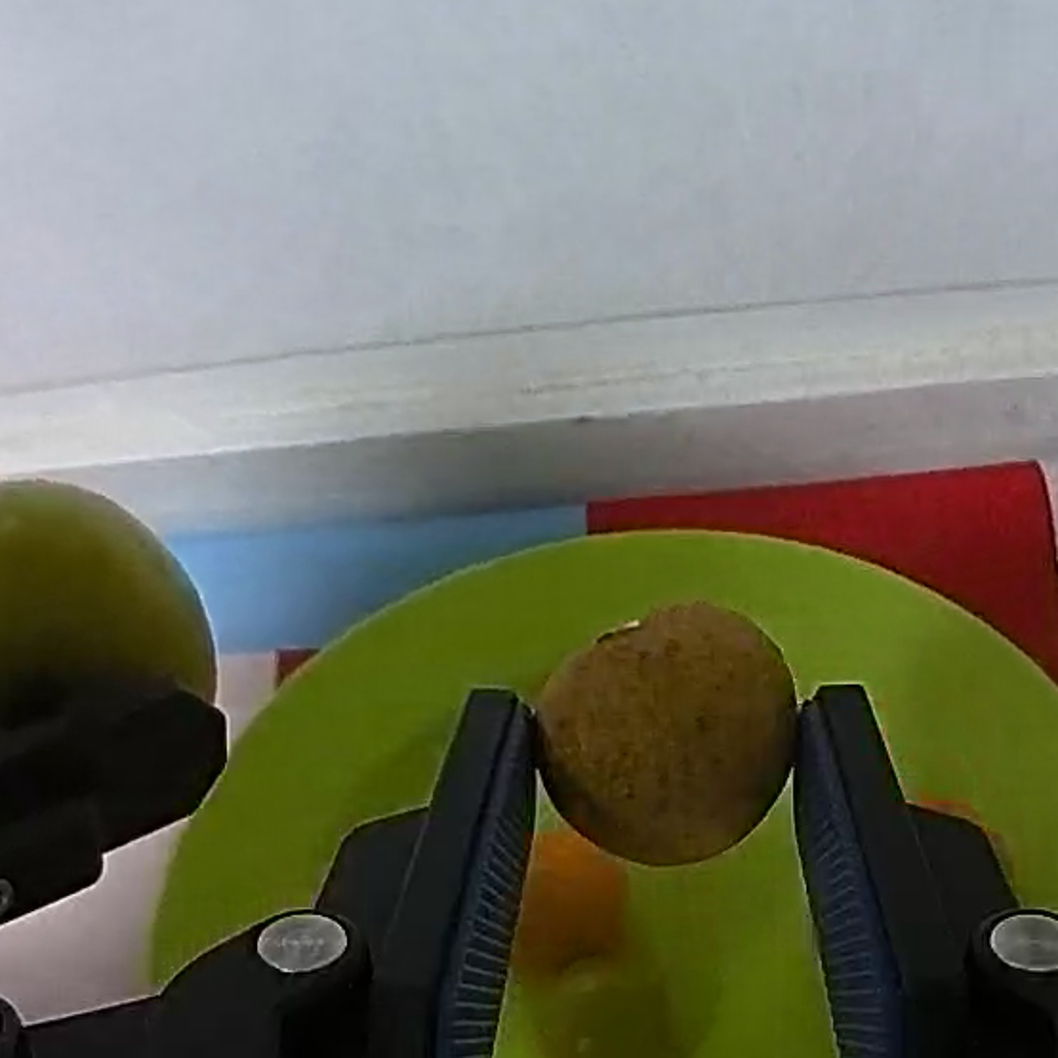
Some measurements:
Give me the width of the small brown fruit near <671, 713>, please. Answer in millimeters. 27 mm.
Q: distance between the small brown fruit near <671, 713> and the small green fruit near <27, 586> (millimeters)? 82 mm.
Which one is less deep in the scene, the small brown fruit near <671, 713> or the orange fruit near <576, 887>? The small brown fruit.
